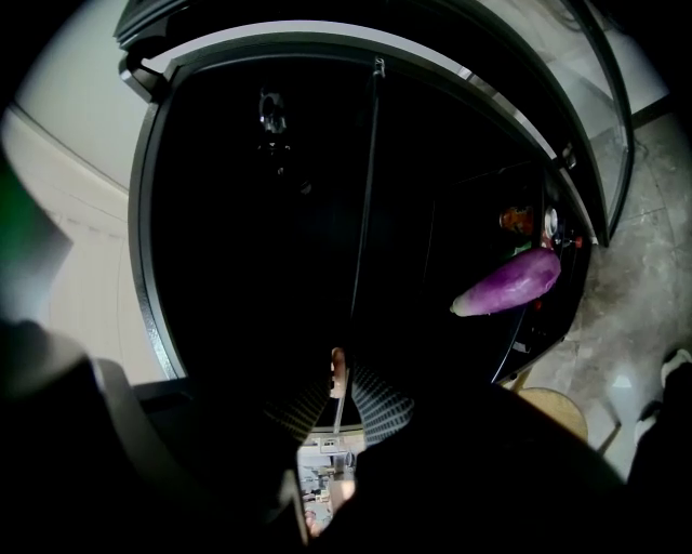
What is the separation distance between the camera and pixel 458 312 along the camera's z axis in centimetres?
20.2

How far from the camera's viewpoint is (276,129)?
10.9 cm
